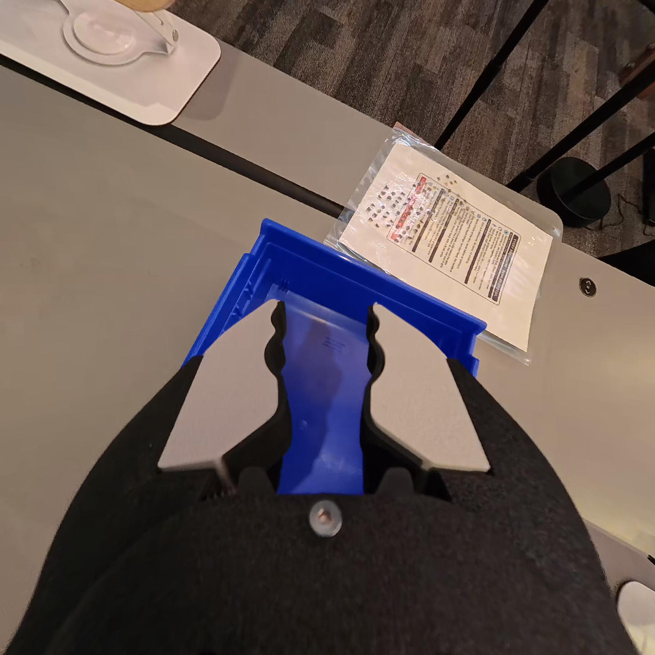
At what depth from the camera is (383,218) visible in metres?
0.364

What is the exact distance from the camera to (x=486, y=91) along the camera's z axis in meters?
1.539

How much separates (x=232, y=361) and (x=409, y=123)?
1.701m

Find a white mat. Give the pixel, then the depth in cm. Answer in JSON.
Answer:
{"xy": [117, 71], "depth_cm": 32.6}

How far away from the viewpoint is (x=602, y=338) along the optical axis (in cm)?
44.0

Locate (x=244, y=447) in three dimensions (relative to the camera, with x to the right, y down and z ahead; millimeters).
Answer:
(-19, 28, 64)

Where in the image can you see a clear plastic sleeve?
(446, 241)

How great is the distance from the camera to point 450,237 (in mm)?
382

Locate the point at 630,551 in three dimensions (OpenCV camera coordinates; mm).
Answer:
(409, 302, 371)

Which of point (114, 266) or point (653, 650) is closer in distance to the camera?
point (114, 266)

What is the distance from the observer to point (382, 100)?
137.0 cm

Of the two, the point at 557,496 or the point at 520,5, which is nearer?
the point at 557,496

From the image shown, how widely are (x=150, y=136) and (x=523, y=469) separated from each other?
443 millimetres

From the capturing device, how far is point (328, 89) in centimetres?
131.5

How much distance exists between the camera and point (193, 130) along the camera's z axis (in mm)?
336

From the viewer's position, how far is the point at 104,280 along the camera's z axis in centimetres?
28.1

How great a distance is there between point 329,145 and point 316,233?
0.440ft

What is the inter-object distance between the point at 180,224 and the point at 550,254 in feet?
1.678

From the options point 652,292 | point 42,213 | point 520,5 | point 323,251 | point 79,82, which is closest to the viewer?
point 323,251
